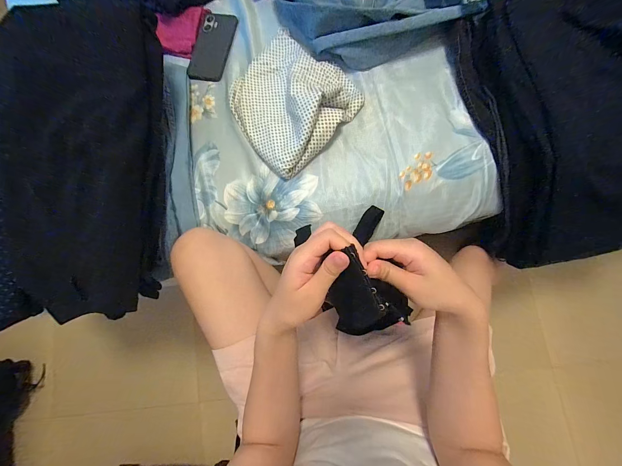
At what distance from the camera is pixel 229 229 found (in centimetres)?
53.1

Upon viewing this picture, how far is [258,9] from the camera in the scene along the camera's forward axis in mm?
591

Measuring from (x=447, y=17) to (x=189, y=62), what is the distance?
52.9cm

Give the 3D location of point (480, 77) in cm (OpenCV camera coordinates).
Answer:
(29.3, -26.9, 46.1)

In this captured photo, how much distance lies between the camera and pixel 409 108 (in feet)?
1.654

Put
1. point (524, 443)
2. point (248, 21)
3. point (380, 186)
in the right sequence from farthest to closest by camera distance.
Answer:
1. point (524, 443)
2. point (248, 21)
3. point (380, 186)

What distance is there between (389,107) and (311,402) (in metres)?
0.529

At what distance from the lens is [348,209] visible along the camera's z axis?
0.501 metres

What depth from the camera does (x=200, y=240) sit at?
0.431m

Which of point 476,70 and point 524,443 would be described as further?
point 524,443

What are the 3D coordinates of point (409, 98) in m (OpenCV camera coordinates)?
(0.188, -0.257, 0.507)

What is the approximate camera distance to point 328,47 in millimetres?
519

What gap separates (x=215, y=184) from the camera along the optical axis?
52.9 cm

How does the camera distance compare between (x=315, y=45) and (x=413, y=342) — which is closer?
(x=413, y=342)

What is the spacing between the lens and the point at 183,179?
1.671 ft

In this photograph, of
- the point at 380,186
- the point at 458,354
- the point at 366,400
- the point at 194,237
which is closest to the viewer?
the point at 458,354

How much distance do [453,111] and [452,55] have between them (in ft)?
0.381

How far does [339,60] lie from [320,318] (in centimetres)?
51.4

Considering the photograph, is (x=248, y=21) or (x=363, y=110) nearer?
(x=363, y=110)

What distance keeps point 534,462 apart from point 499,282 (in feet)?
1.805

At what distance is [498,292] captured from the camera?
0.955 m

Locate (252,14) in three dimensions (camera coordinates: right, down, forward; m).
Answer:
(-0.130, -0.487, 0.593)

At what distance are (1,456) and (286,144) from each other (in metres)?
1.516
